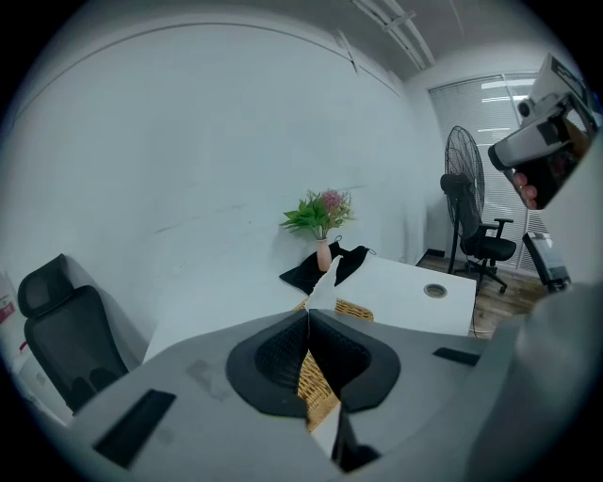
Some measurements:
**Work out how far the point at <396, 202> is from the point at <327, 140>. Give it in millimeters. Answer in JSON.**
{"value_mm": 778}

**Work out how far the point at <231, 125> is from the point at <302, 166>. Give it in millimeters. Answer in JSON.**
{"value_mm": 325}

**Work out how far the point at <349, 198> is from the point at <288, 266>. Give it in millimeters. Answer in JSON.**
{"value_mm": 480}

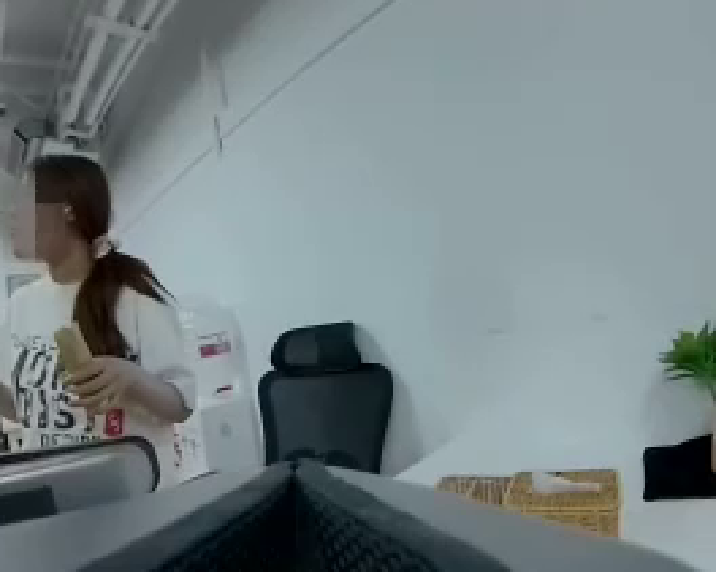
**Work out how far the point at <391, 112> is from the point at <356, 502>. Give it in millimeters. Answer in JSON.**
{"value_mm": 1289}

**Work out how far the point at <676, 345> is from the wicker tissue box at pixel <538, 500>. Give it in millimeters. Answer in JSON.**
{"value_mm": 428}

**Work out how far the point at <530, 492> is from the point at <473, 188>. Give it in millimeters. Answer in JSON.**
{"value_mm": 754}

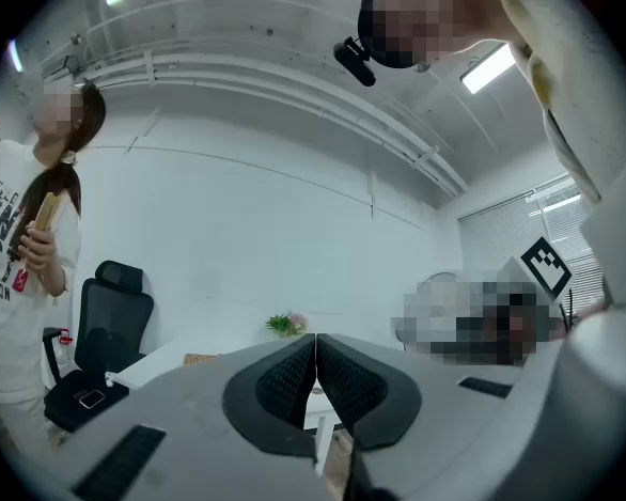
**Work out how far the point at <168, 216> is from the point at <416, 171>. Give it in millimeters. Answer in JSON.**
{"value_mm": 3140}

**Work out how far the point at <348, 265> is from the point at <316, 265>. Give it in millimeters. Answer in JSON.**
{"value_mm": 287}

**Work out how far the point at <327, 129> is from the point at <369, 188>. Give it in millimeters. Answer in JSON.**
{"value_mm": 881}

